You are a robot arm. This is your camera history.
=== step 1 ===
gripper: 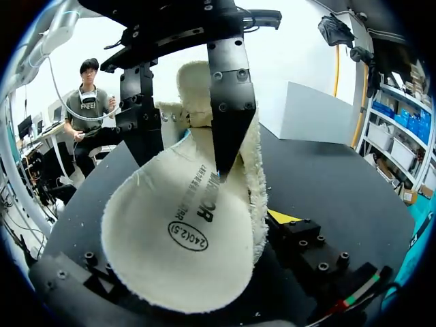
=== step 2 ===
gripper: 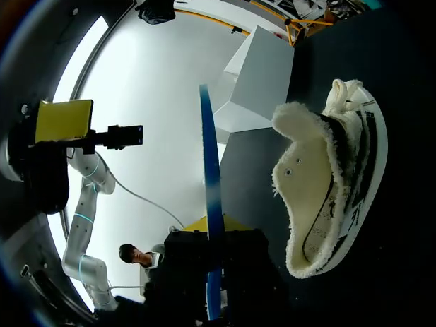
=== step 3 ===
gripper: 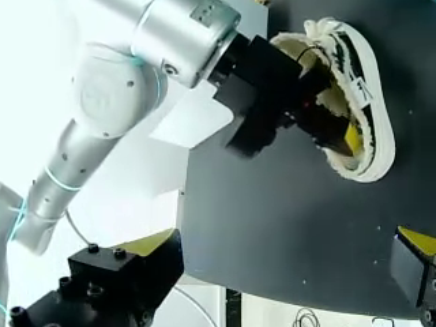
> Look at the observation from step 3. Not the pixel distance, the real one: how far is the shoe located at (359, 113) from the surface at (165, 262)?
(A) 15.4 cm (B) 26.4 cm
B
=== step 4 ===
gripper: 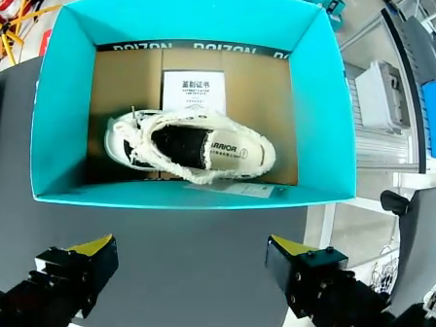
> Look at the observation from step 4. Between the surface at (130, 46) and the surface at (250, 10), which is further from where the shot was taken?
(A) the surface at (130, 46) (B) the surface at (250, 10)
A
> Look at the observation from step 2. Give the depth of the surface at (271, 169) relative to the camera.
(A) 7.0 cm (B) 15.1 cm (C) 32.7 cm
C
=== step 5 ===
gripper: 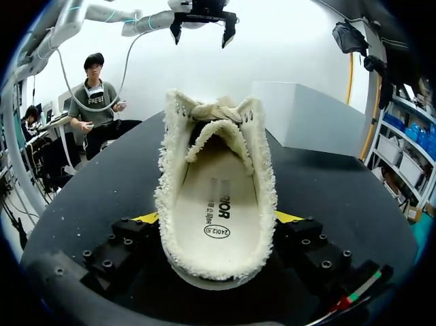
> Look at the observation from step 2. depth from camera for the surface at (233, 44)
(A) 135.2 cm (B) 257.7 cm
A
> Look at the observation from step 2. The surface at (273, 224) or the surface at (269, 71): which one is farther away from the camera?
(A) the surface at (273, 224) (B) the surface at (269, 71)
B
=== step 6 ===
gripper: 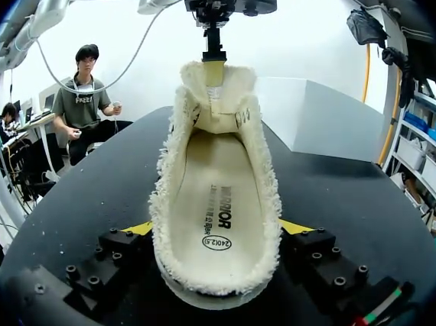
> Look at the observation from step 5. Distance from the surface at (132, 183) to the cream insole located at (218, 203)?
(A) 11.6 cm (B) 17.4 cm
A
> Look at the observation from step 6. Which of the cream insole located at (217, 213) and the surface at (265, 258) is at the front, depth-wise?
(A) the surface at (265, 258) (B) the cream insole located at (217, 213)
A
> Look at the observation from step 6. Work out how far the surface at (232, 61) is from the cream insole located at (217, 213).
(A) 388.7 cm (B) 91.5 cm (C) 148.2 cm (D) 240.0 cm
C
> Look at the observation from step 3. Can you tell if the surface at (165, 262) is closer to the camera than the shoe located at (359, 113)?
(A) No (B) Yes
B
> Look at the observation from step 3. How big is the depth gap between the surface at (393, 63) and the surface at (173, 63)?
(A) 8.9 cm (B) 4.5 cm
B
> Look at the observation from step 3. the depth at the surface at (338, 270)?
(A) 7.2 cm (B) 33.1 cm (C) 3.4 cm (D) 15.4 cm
B
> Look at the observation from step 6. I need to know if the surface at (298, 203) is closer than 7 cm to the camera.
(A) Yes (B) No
B
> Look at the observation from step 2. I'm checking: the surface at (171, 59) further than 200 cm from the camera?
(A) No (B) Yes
A
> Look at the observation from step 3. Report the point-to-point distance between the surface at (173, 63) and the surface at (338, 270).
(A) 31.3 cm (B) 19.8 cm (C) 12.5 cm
A
